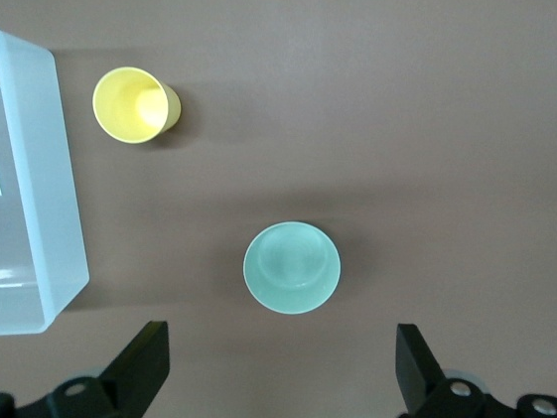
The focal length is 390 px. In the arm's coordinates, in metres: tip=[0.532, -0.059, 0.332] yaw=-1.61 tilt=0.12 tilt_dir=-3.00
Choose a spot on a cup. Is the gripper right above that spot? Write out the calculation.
Cup: pixel (137, 107)
Going straight down, the gripper lands at: (295, 176)
Offset right in the picture ~ -0.189 m
Offset up in the picture ~ 0.093 m
Picture right, in the arm's axes = (cos(yaw), sin(yaw)) = (cos(-1.61), sin(-1.61)) = (-0.039, -0.999)
Picture up, in the arm's axes = (-sin(yaw), cos(yaw)) = (0.999, -0.039)
Move = offset right * picture right + offset up * picture up = -0.189 * (-0.039, -0.999) + 0.093 * (0.999, -0.039) = (0.100, 0.185) m
New position = tip + move = (0.532, -0.059) + (0.100, 0.185) = (0.632, 0.126) m
Distance to move = sqrt(0.100**2 + 0.185**2) = 0.210 m
Lined up (within 0.02 m)? 0.210 >= 0.02, so no
